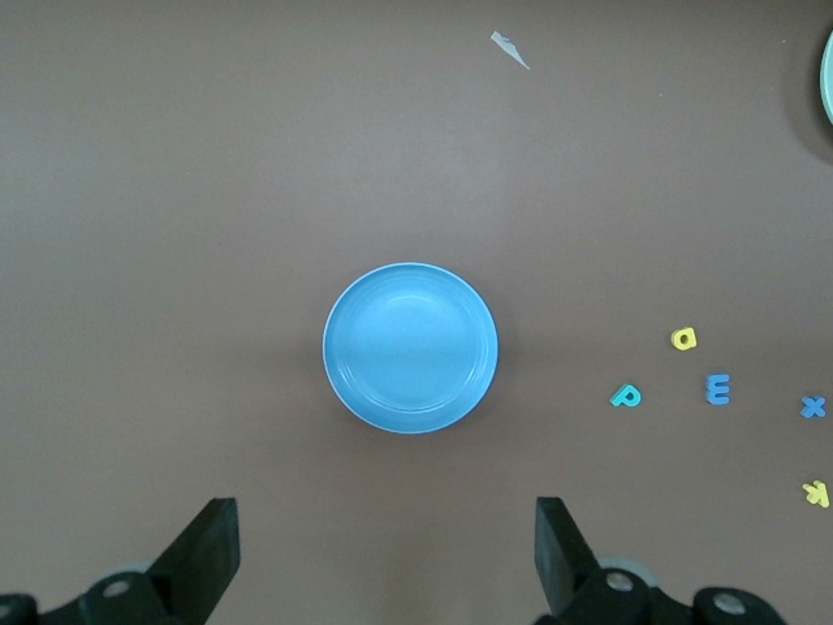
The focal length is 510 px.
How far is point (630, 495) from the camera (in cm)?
61.9
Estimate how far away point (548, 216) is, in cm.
57.0
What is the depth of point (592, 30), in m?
0.54
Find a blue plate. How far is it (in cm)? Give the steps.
Position in the image: (409, 331)
Endpoints: (323, 348), (497, 348)
Apparent size = 497 - 323 = 174 px
Actual size: about 19.7 cm
Distance = focal length * actual size / apparent size = 510 * 19.7 / 174 = 57.7 cm
